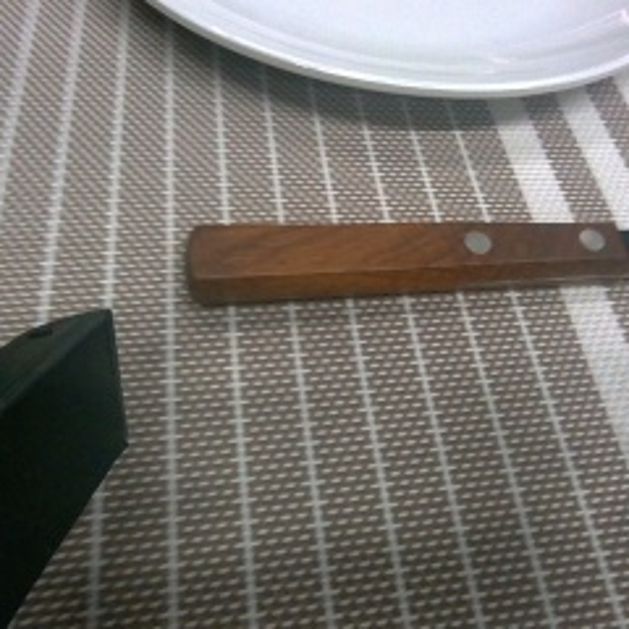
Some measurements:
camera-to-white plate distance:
6.8 in
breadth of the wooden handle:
0.6 in
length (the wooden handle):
4.0 in
